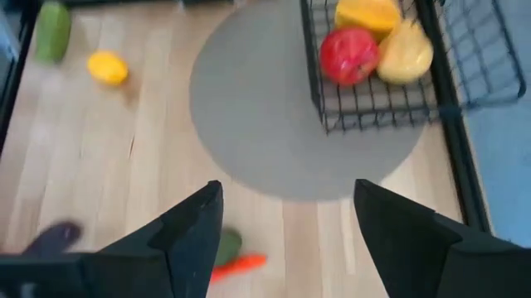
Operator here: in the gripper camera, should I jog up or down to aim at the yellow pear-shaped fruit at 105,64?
up
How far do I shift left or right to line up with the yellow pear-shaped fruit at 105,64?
left: 26.7 centimetres
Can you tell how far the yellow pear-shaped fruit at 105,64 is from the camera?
42.8 centimetres
